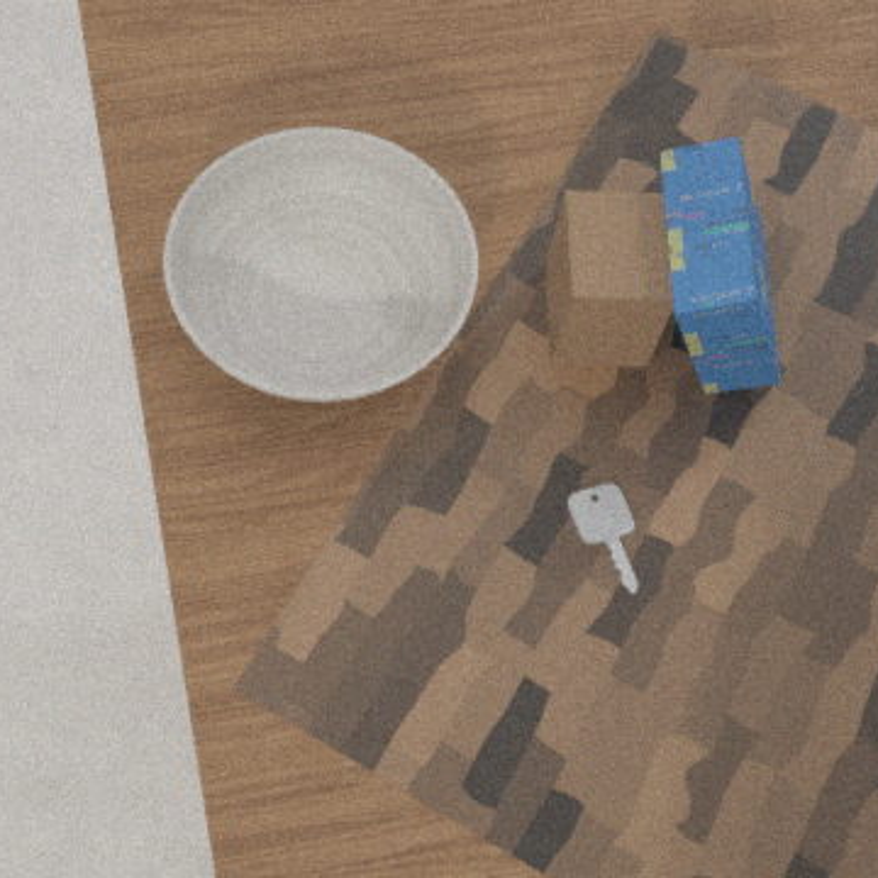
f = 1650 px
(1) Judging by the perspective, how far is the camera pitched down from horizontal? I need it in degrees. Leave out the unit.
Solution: 64
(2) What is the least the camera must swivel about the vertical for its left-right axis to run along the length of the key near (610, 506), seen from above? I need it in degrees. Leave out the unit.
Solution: 71
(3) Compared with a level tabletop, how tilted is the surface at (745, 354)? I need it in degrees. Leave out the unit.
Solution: 90
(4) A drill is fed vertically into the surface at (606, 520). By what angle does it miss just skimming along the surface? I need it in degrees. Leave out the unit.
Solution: 90
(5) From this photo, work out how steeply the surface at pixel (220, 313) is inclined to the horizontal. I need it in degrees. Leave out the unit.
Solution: 38
